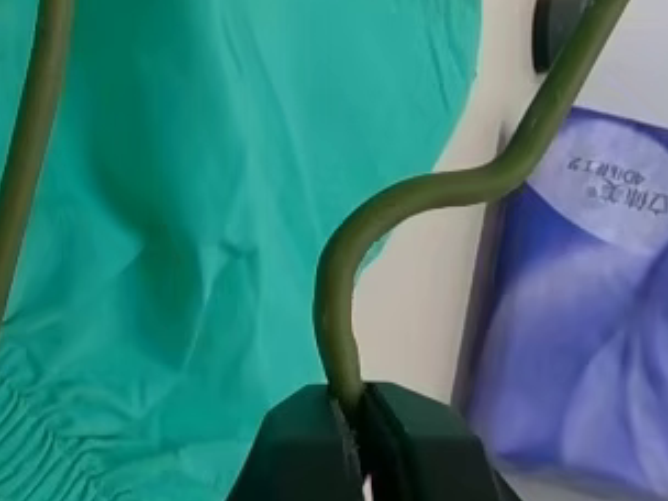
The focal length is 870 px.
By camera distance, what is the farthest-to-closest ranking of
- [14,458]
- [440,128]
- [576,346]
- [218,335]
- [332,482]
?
[576,346] → [440,128] → [218,335] → [14,458] → [332,482]

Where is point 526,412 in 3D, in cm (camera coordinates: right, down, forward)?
(11.1, 9.5, 51.1)

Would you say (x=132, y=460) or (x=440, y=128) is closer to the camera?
(x=132, y=460)

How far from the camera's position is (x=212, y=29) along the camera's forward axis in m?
0.19

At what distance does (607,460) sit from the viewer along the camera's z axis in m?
0.51

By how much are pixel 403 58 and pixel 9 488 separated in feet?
0.82

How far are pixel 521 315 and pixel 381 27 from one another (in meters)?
0.25

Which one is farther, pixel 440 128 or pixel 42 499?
pixel 440 128

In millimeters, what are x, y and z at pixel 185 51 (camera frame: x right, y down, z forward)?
(-31, -41, 185)

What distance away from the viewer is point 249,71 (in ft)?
0.71

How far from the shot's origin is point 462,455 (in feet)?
0.26

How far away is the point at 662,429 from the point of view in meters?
0.52

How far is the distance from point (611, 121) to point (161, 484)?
46.4 cm

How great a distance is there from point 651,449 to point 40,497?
443 millimetres

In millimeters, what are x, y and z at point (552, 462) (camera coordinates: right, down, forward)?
(126, 124, 507)

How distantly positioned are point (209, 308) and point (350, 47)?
13.9 centimetres

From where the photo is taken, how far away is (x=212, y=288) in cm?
19.9

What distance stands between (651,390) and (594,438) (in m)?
0.05

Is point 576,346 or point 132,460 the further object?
point 576,346

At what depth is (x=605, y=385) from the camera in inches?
20.63

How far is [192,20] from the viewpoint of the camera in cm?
18.5

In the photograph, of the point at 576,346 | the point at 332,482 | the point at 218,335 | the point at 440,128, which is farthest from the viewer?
the point at 576,346

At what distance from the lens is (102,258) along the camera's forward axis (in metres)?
0.18
